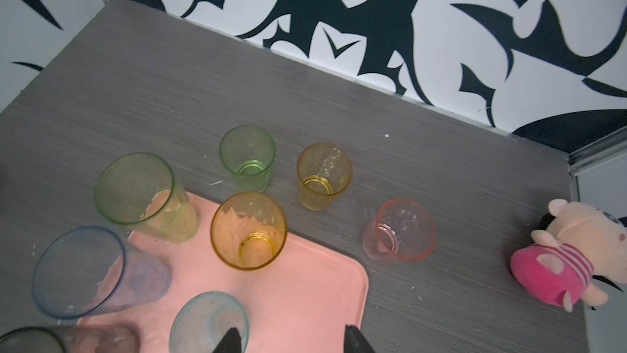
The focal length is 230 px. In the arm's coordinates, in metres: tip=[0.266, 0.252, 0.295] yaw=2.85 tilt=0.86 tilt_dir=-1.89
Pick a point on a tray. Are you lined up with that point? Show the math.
Tray: pixel (302, 296)
Where the gripper would land, going straight down: (285, 315)
Offset right in the image ≈ 0.027 m
Offset up in the image ≈ 0.026 m
Image right, in the arm's axes = (cos(yaw), sin(yaw)) = (cos(2.85), sin(2.85)) = (-0.958, 0.287)
Image up, in the arm's axes = (-sin(yaw), cos(yaw)) = (-0.287, -0.958)
Move = offset right × image right + offset up × image up = 0.027 × (-0.958, 0.287) + 0.026 × (-0.287, -0.958) = (-0.033, -0.017) m
New position = tip + move = (0.266, 0.252) + (-0.033, -0.017) = (0.233, 0.235) m
Length of the move = √((-0.033)² + (-0.017)²) = 0.037 m
Lined up (within 0.02 m)? 0.037 ≥ 0.02, so no
